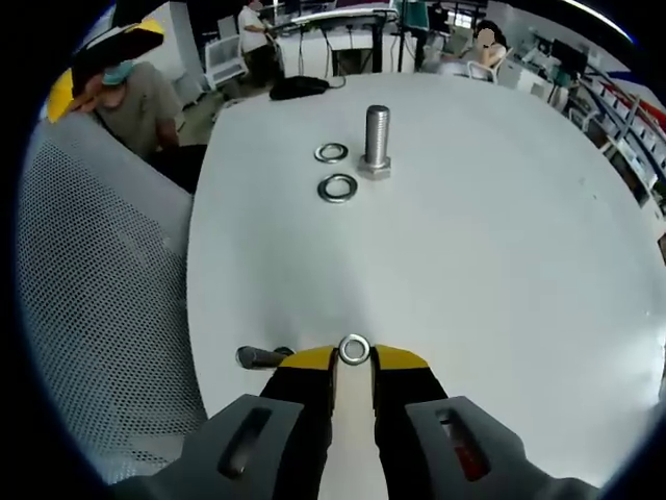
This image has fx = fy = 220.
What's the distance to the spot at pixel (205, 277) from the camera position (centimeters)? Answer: 15.4 centimeters
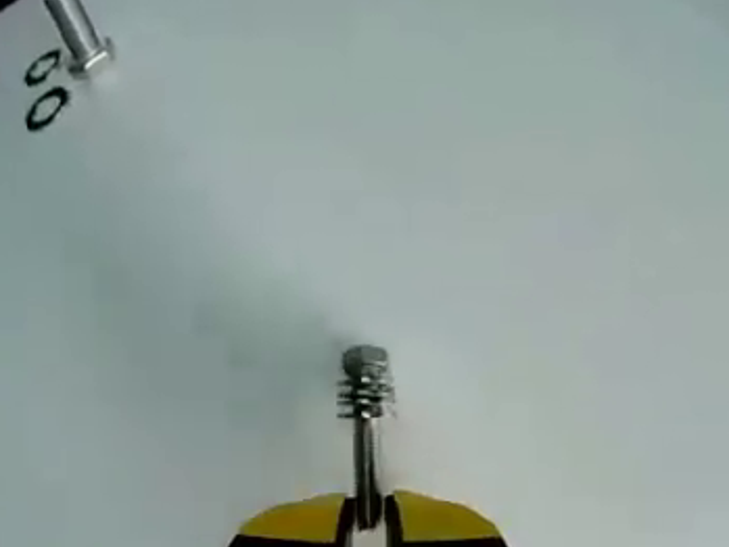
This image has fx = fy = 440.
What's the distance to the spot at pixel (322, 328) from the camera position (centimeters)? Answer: 16.5 centimeters
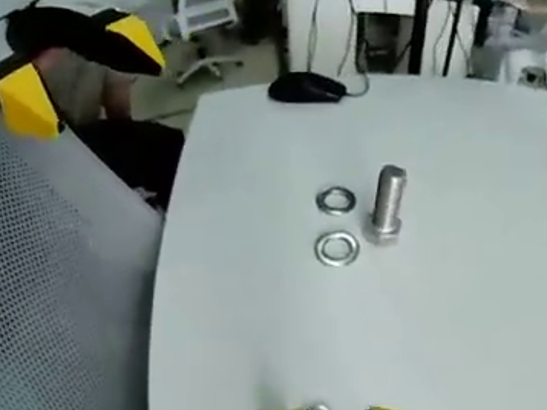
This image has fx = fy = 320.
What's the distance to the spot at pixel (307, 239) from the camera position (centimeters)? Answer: 26.6 centimeters
